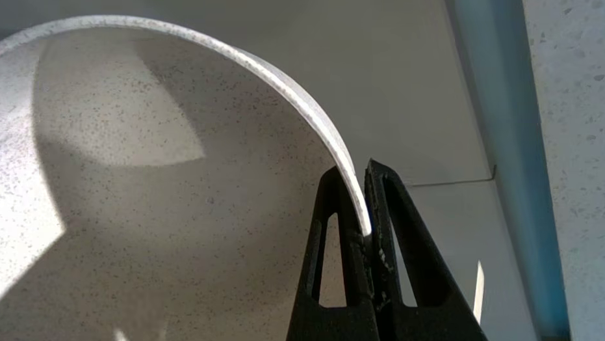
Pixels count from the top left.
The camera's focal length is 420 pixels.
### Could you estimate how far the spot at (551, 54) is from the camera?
~7.6 inches

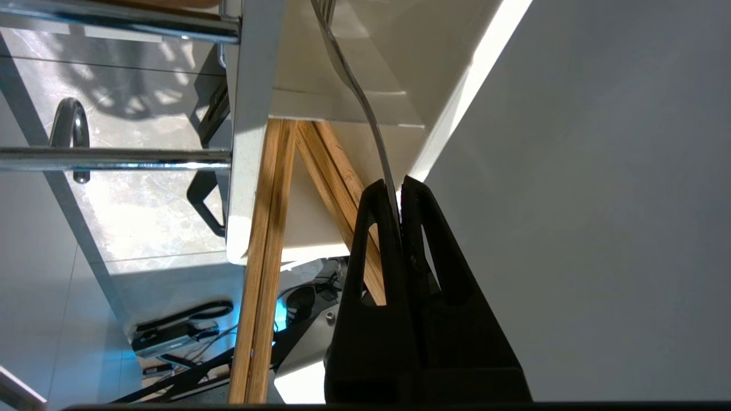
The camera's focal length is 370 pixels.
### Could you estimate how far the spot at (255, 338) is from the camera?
~6.2 inches

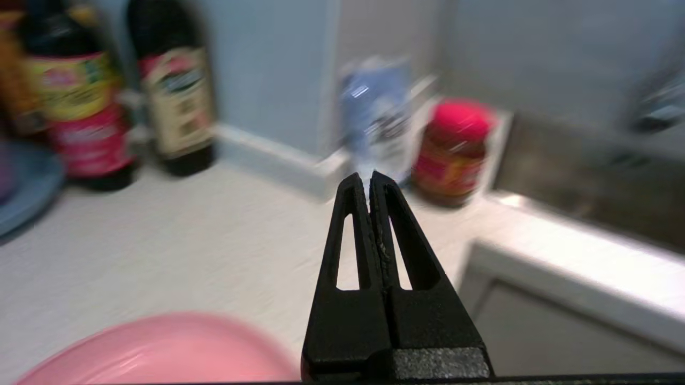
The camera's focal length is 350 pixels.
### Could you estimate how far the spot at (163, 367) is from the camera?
~9.8 inches

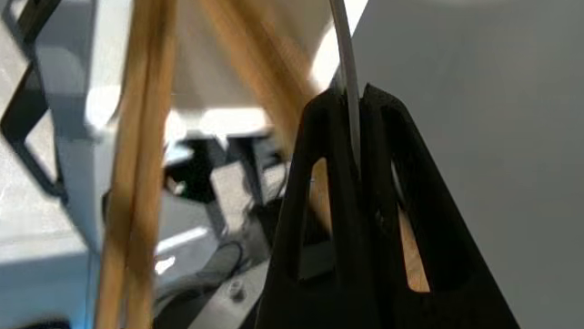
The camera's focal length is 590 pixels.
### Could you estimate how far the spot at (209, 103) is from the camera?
~7.8 inches

